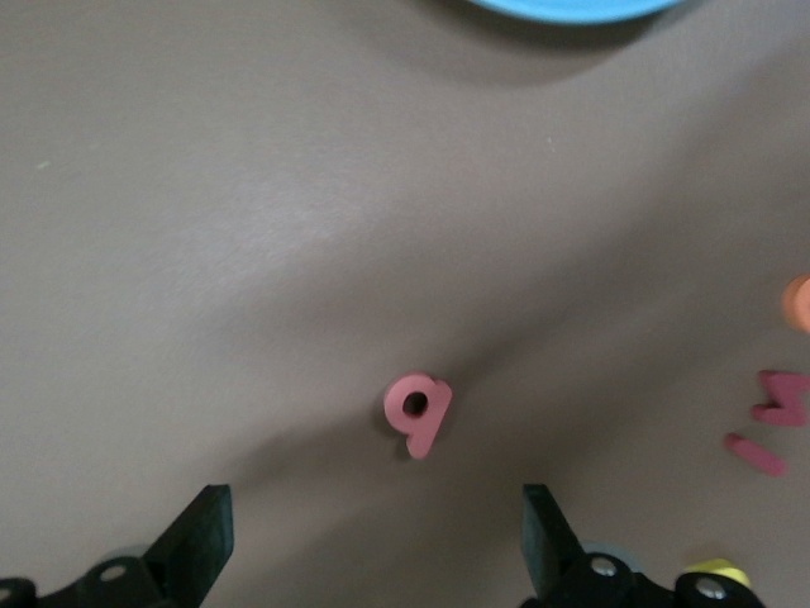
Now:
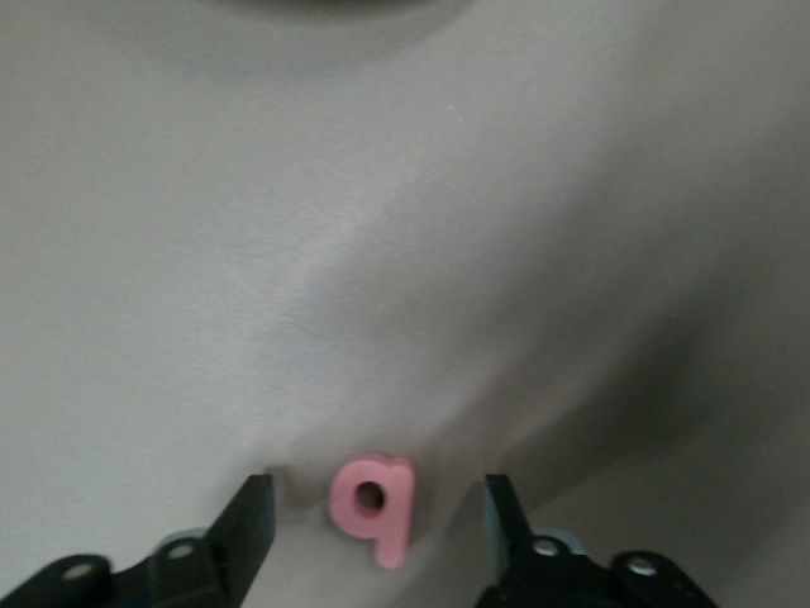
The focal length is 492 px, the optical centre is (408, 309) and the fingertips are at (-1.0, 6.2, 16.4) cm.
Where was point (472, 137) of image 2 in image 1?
[556, 166]
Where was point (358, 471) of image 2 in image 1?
[413, 383]
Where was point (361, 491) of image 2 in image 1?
[410, 397]
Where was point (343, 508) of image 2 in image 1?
[394, 406]
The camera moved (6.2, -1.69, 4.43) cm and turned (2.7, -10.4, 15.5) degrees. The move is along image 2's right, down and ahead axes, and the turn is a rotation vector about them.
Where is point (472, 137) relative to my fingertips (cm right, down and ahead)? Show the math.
Same point in image 1: (556, 166)
Lens distortion: small
With the camera's turn undone = (556, 166) rotated by (-2.7, 10.4, -15.5) degrees = (612, 134)
Parallax in x = 612 − 472 = 140 px
Pixels from centre = 612 − 408 = 204 px
Depth = (focal length × move right − pixels from centre × move ahead) ÷ parallax = (492 × 6.2 − 204 × 4.43) ÷ 140 = (3050.4 − 903.72) ÷ 140 = 2146.68 ÷ 140 = 15.3 cm
Right of the camera = (x − centre x) × depth ÷ focal length = (472 − 408) × 15.3 ÷ 492 = 2.0 cm
Down from the camera = (y − centre y) × depth ÷ focal length = (137 − 309) × 15.3 ÷ 492 = -5.3 cm
Offset = (right, down, depth) − fingertips = (2.0, -5.3, 15.3) − (-1.0, 6.2, 16.4) = (3.0, -11.5, -1.1) cm
Between the fingers? no
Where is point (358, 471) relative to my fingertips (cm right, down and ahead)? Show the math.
Same point in image 1: (413, 383)
Lens distortion: small
With the camera's turn undone = (413, 383) rotated by (-2.7, 10.4, -15.5) degrees = (526, 392)
Parallax in x = 526 − 358 = 168 px
Pixels from centre = 526 − 408 = 118 px
Depth = (focal length × move right − pixels from centre × move ahead) ÷ parallax = (492 × 6.2 − 118 × 4.43) ÷ 168 = (3050.4 − 522.74) ÷ 168 = 2527.66 ÷ 168 = 15.0 cm
Right of the camera = (x − centre x) × depth ÷ focal length = (358 − 408) × 15.0 ÷ 492 = -1.5 cm
Down from the camera = (y − centre y) × depth ÷ focal length = (471 − 309) × 15.0 ÷ 492 = 4.9 cm
Offset = (right, down, depth) − fingertips = (-1.5, 4.9, 15.0) − (-1.0, 6.2, 16.4) = (-0.5, -1.3, -1.4) cm
Between the fingers? maybe
